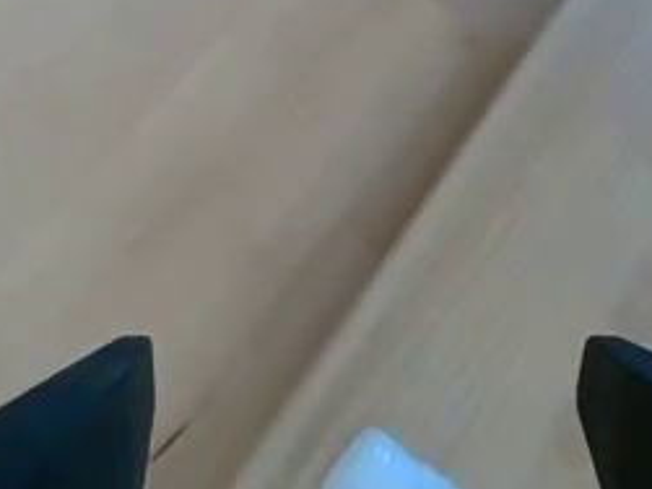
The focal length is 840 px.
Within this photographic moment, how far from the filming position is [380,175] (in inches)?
15.71

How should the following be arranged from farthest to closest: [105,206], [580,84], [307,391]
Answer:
[580,84] > [105,206] > [307,391]

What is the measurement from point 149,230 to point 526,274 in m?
0.160

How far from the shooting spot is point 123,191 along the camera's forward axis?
1.169ft

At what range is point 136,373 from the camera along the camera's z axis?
0.315 ft

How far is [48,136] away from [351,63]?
0.149 meters

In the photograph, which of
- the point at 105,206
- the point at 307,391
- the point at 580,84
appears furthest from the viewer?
the point at 580,84

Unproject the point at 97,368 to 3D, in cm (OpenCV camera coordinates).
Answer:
(-2.6, 1.4, 9.3)

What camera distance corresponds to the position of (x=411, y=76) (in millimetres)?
418

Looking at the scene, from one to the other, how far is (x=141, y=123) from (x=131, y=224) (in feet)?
0.154

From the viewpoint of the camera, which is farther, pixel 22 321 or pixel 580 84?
pixel 580 84

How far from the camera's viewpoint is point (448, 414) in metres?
0.331

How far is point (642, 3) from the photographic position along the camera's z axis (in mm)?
420

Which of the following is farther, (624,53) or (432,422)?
(624,53)

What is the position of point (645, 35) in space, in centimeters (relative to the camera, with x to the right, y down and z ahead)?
(15.5, -10.2, 41.5)

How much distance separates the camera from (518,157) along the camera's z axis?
37.3 cm

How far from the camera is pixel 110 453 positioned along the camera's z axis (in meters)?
0.087

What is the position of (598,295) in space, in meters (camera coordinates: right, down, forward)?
(0.117, 0.022, 0.368)

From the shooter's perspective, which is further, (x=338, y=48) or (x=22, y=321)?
(x=338, y=48)

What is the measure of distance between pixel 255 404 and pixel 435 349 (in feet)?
0.257

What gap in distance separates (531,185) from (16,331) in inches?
8.83

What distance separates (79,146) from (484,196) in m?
0.174

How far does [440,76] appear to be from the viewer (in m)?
0.424
